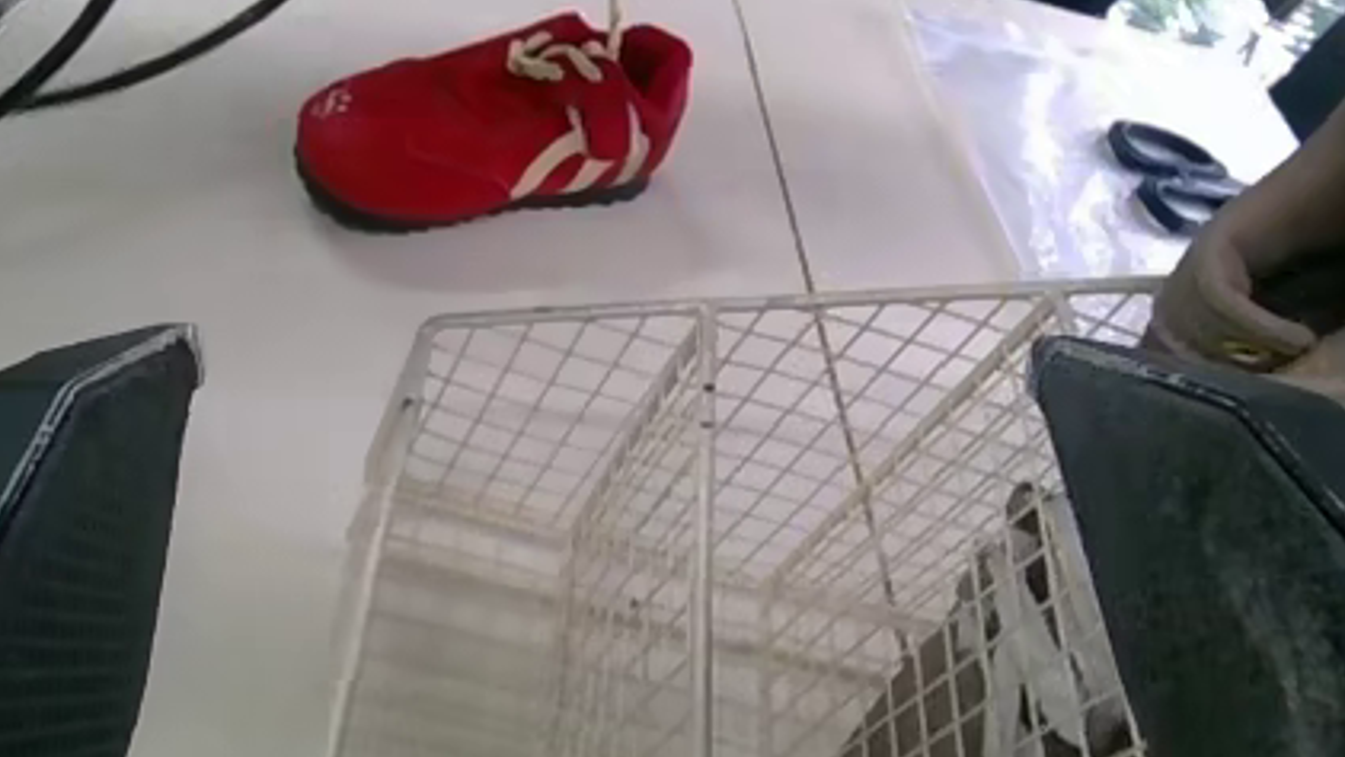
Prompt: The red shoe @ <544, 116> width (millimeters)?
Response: 60 millimeters

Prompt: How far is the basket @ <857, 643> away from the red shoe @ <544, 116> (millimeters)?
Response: 207 millimeters

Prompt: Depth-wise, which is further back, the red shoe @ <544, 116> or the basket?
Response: the red shoe

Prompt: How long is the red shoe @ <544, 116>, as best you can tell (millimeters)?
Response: 147 millimeters

